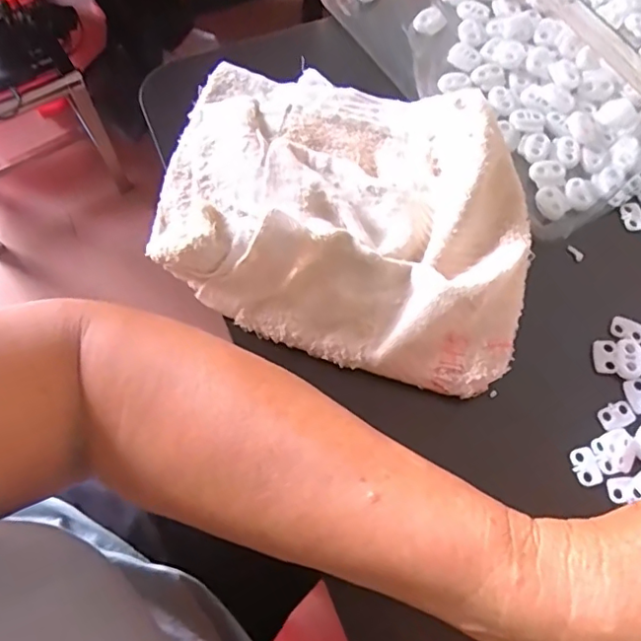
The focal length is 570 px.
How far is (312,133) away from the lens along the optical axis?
34.3 centimetres

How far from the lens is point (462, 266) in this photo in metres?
0.307

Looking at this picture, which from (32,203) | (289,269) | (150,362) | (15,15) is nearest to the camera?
(150,362)

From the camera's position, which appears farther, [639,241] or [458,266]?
[639,241]

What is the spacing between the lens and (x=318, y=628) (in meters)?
0.870

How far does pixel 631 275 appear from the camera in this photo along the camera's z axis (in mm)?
334

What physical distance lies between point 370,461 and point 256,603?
337mm

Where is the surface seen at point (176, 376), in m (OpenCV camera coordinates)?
(-0.063, 0.024, 0.249)

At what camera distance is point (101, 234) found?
126.4cm

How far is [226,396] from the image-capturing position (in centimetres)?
24.2

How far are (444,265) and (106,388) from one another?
0.179 meters

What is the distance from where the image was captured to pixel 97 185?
119.0cm

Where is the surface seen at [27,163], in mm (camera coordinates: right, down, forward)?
(-588, -315, 1149)

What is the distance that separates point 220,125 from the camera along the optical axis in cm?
34.7

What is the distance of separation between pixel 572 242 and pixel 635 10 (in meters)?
0.183

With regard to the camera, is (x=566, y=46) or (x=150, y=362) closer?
(x=150, y=362)

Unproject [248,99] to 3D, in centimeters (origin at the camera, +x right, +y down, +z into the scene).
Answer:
(-4.5, -13.7, 35.5)

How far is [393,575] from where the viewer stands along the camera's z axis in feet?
0.682

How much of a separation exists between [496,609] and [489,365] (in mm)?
125

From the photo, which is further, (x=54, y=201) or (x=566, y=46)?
(x=54, y=201)

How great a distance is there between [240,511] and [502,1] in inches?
15.21

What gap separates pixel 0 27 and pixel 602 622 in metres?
1.063

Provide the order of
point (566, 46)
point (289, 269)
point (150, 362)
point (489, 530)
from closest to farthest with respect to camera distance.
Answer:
point (489, 530) → point (150, 362) → point (289, 269) → point (566, 46)
